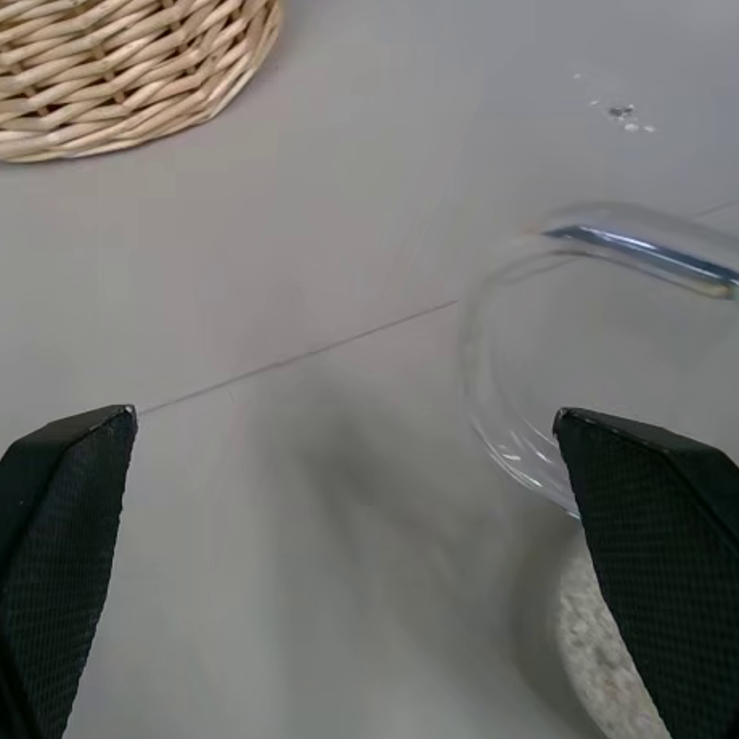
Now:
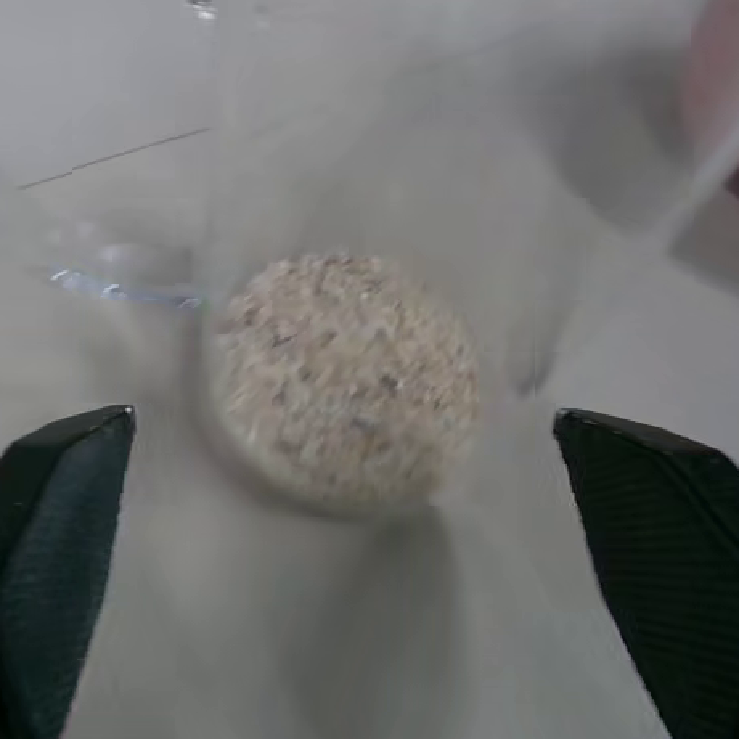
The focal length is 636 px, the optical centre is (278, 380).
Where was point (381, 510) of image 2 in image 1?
out of view
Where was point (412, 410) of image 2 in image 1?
out of view
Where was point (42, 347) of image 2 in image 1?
[540, 397]
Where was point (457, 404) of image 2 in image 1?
out of view
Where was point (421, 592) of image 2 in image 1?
out of view
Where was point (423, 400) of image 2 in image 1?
out of view
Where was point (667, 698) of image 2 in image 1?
on the gripper
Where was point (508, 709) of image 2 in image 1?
out of view
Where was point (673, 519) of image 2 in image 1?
on the gripper
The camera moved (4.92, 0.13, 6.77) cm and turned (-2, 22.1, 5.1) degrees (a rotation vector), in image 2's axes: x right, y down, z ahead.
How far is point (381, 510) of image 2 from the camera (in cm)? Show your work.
Match in image 1: out of view, so can't triangulate
Depth ≈ 11.7 cm
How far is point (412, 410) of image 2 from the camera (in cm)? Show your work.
Match in image 1: out of view, so can't triangulate
Depth ≈ 12.9 cm
